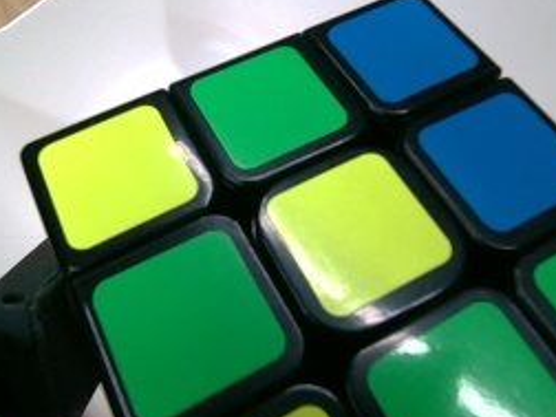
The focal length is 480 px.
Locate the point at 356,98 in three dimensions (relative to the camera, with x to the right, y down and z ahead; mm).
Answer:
(13, -18, 79)

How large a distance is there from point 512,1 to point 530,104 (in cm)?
11.6

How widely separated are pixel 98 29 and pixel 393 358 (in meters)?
0.26

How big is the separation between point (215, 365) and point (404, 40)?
62mm

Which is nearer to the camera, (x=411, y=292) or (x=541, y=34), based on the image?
(x=411, y=292)

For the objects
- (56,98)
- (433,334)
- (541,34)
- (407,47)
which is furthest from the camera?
(56,98)

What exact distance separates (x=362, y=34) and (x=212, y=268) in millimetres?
49

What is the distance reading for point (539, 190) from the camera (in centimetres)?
7.0

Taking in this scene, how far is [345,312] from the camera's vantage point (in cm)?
6.2

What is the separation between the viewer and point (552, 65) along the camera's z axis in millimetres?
175

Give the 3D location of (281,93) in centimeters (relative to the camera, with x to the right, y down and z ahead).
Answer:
(0.1, -1.9, 7.9)

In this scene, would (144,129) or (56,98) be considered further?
(56,98)

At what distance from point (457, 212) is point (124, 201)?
0.05 metres

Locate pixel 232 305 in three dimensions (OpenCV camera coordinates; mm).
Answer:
(-6, 13, 63)

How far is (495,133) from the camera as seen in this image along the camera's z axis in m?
0.07

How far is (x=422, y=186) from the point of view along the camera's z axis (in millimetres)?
71

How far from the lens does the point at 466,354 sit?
6.0 centimetres

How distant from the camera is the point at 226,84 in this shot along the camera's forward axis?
80 millimetres

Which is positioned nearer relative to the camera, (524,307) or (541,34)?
(524,307)

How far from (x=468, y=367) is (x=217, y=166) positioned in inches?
1.75

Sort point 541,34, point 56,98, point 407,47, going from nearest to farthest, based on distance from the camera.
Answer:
1. point 407,47
2. point 541,34
3. point 56,98

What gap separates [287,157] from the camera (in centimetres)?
7.4

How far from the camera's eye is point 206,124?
0.08 m
